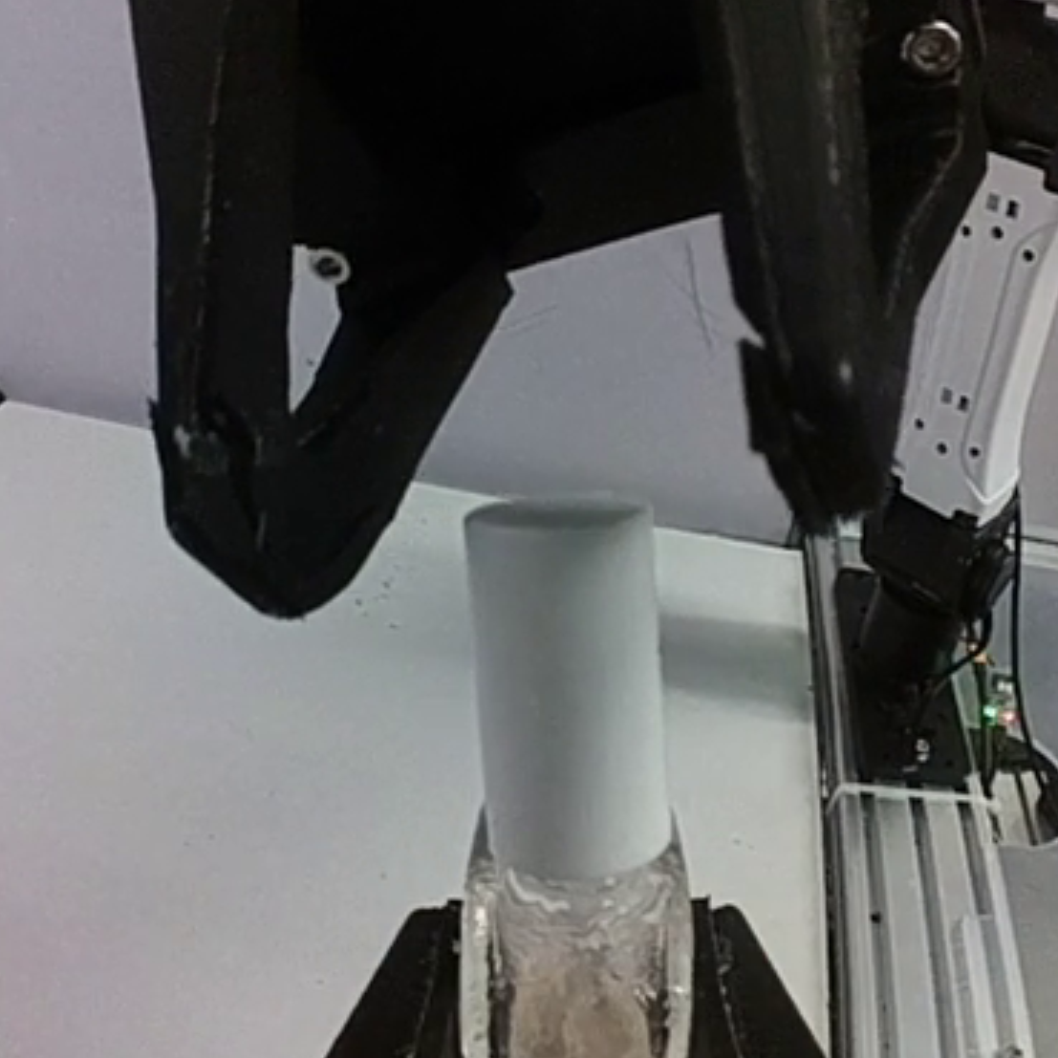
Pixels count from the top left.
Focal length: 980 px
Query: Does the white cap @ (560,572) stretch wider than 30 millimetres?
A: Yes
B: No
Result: B
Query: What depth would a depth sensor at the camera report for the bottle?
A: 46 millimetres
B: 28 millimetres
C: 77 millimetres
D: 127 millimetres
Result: C
